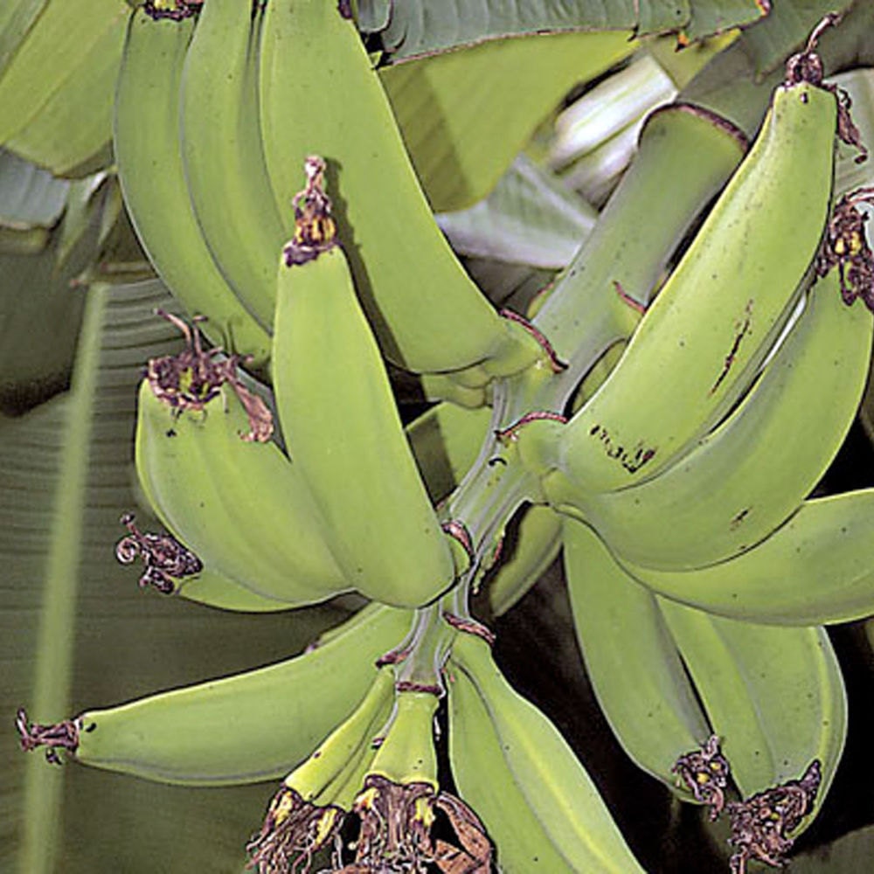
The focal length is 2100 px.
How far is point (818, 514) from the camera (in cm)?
90.3
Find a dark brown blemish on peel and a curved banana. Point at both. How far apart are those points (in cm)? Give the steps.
Dark brown blemish on peel: pixel (736, 344), depth ≈ 84.5 cm
Curved banana: pixel (350, 420), depth ≈ 79.6 cm
Gap in the image plane ≈ 15.7 cm
Depth gap = 84.5 − 79.6 = 4.9 cm
Straight-line distance = √(gap in the image plane² + depth gap²) = √(15.7² + 4.9²) = 16.4 cm
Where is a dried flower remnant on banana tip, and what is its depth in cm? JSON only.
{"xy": [205, 379], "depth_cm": 84.6}
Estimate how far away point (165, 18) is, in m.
0.925
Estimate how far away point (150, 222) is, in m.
0.945
